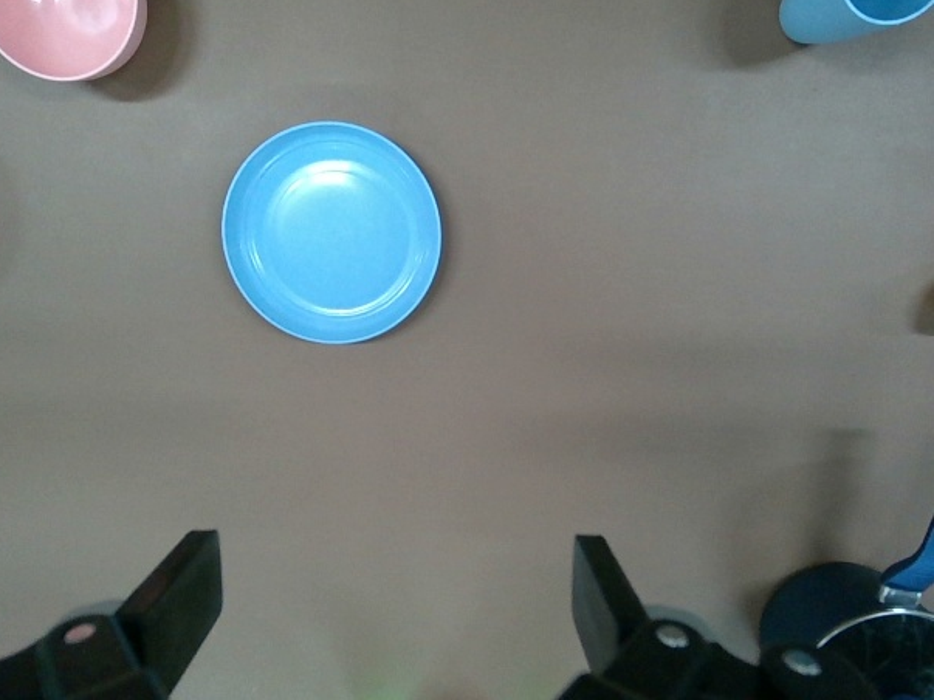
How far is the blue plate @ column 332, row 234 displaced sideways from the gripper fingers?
left: 0.087 metres
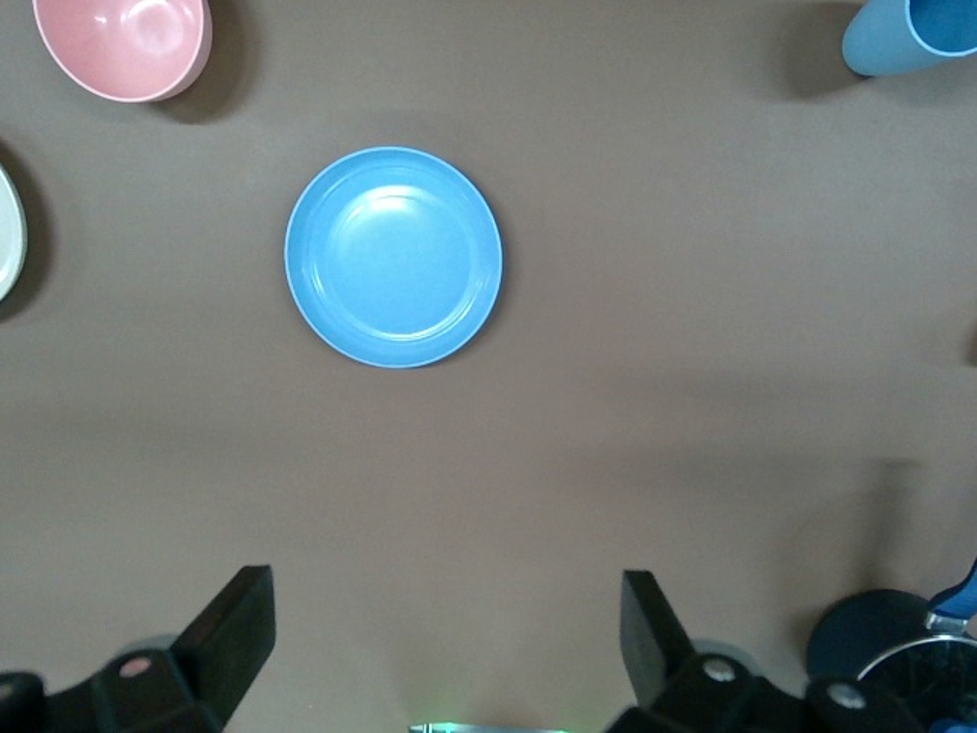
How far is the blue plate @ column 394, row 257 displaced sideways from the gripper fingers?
left: 0.077 metres
